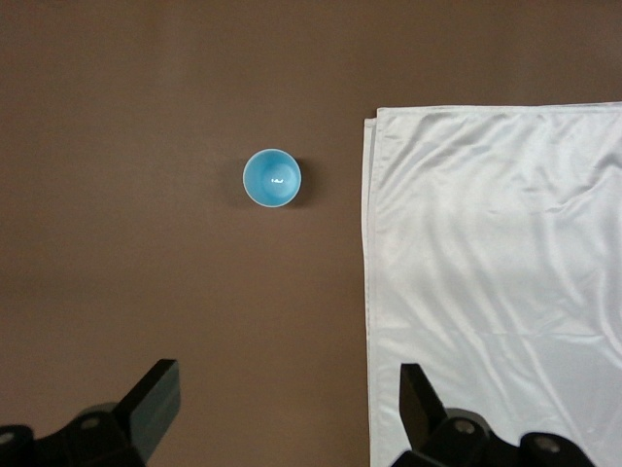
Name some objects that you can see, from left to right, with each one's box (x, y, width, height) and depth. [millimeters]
blue cup: [243, 149, 58, 58]; 576 mm
white satin cloth: [363, 103, 259, 364]; 573 mm

